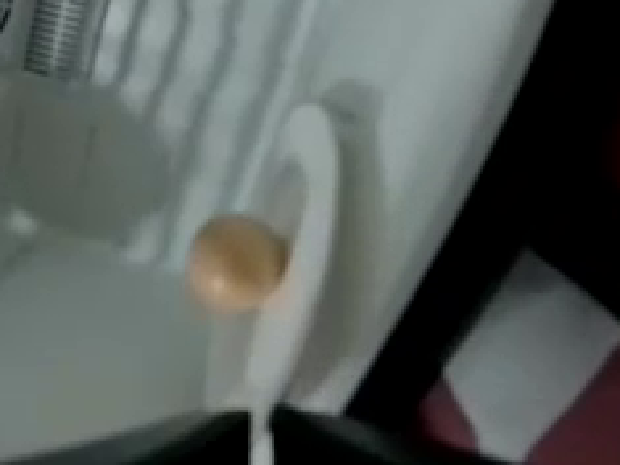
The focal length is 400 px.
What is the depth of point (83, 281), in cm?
27.0
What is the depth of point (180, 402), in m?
0.206
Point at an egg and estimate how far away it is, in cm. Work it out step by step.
Pixel: (236, 260)
Endpoints: (214, 307), (257, 219)
Span in pixels = √((257 - 214)² + (307 - 219)²) = 98 px
Actual span ≈ 3.8 cm
Distance = focal length · actual span / span in pixels = 400 · 3.8 / 98 = 15.5 cm
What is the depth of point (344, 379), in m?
0.122
